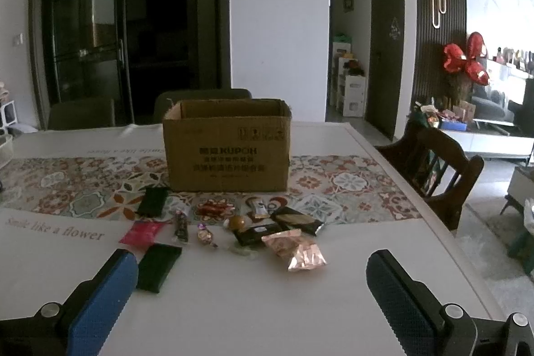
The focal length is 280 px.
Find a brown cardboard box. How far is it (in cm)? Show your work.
Position in the image: (221, 144)
Edge pixels: (164, 145), (289, 145)
Apparent span = 289 - 164 = 125 px
Real span ≈ 22.5 cm
Distance = focal length × real span / apparent span = 280 × 22.5 / 125 = 50.4 cm
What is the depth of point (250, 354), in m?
0.238
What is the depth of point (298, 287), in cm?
32.2
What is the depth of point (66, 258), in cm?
34.4
